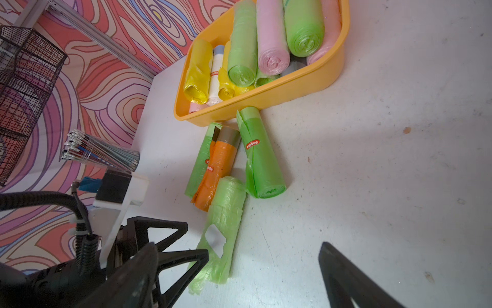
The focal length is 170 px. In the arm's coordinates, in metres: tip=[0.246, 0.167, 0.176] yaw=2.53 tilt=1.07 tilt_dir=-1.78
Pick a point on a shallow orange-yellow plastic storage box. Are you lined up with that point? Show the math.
Shallow orange-yellow plastic storage box: pixel (308, 80)
Going straight down, the gripper lands at: (315, 251)
Error right in the image ~ 0.042 m (measured in the arm's xy plane; from this camera angle, the point appears left of the landing spot)
Error up in the image ~ 0.197 m
Image right, in the arm's axes = (cos(yaw), sin(yaw)) = (cos(2.53), sin(2.53)) = (-0.819, 0.574)
Image up, in the arm's axes = (-sin(yaw), cos(yaw)) = (-0.574, -0.819)
Move = error right * image right + error up * image up = 0.042 * (-0.819, 0.574) + 0.197 * (-0.574, -0.819) = (-0.147, -0.137) m
Goal = tip + move = (0.246, 0.167) + (-0.147, -0.137) = (0.099, 0.030) m
Length of the move = sqrt((-0.147)**2 + (-0.137)**2) = 0.201 m
Lined up (within 0.02 m)? 0.201 >= 0.02, so no
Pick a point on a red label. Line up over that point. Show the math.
Red label: pixel (253, 142)
Going straight down, the gripper lands at: (315, 251)
Error right in the image ~ -0.057 m
Error up in the image ~ 0.142 m
Image right, in the arm's axes = (cos(yaw), sin(yaw)) = (cos(2.53), sin(2.53)) = (-0.819, 0.574)
Image up, in the arm's axes = (-sin(yaw), cos(yaw)) = (-0.574, -0.819)
Move = error right * image right + error up * image up = -0.057 * (-0.819, 0.574) + 0.142 * (-0.574, -0.819) = (-0.035, -0.149) m
Goal = tip + move = (0.246, 0.167) + (-0.035, -0.149) = (0.211, 0.018) m
Length of the move = sqrt((-0.035)**2 + (-0.149)**2) = 0.153 m
Lined up before the move (within 0.02 m)? 0.153 >= 0.02, so no
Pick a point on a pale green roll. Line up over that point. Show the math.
Pale green roll: pixel (224, 215)
Going straight down, the gripper lands at: (315, 251)
Error right in the image ~ -0.114 m
Error up in the image ~ 0.043 m
Image right, in the arm's axes = (cos(yaw), sin(yaw)) = (cos(2.53), sin(2.53)) = (-0.819, 0.574)
Image up, in the arm's axes = (-sin(yaw), cos(yaw)) = (-0.574, -0.819)
Move = error right * image right + error up * image up = -0.114 * (-0.819, 0.574) + 0.043 * (-0.574, -0.819) = (0.069, -0.101) m
Goal = tip + move = (0.246, 0.167) + (0.069, -0.101) = (0.315, 0.066) m
Length of the move = sqrt(0.069**2 + (-0.101)**2) = 0.122 m
Lined up before the move (within 0.02 m)? 0.122 >= 0.02, so no
